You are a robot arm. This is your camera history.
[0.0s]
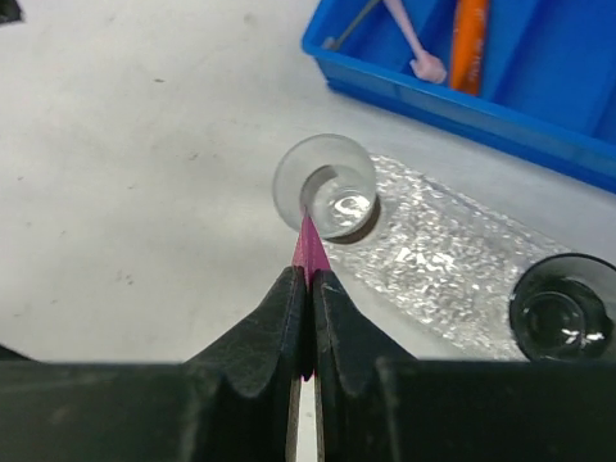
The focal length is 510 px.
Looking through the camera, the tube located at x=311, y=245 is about 13.7 centimetres away.
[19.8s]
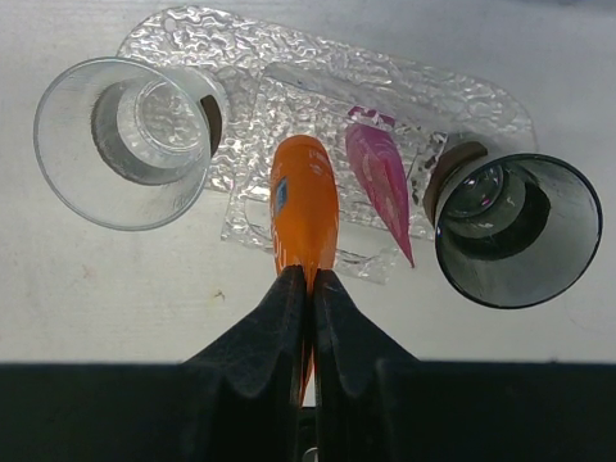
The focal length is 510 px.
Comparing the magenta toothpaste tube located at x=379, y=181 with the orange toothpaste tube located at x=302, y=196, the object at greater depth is the magenta toothpaste tube.
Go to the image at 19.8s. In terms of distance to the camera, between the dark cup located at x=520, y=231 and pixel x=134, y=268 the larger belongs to pixel x=134, y=268.
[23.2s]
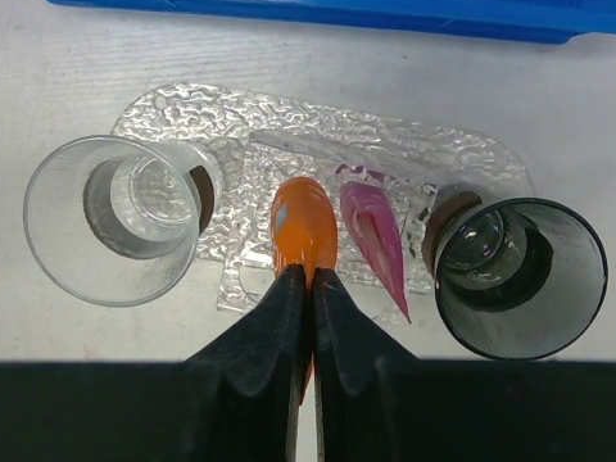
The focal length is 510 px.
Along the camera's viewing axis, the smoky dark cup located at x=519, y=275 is 30.2 centimetres out.
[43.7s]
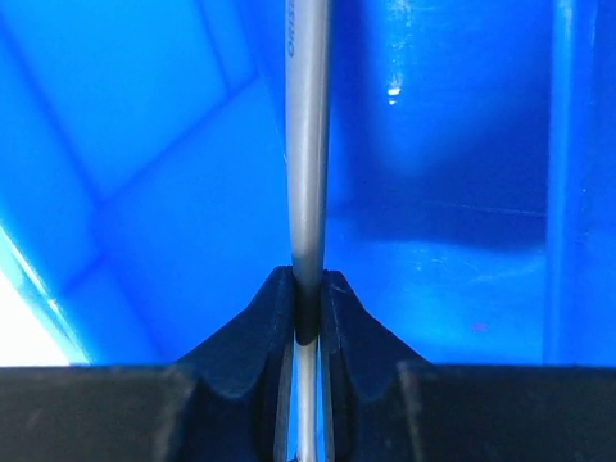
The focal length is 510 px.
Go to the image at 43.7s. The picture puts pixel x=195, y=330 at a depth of 12.3 centimetres.
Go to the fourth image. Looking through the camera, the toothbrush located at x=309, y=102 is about 10.9 centimetres away.
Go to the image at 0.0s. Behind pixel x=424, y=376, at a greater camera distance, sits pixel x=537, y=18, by 43.6 centimetres.
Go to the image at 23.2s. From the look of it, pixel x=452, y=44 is 32.0 centimetres from the camera.
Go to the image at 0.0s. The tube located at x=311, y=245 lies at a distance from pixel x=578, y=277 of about 28.9 centimetres.
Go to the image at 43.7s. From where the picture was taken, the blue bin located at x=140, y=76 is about 9.8 centimetres away.
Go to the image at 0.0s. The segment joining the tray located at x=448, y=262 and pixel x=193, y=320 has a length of 26.2 centimetres.
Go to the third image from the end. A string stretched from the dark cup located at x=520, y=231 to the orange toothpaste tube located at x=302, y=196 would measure 18.1 centimetres.
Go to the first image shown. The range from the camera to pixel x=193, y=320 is 52.3 centimetres.
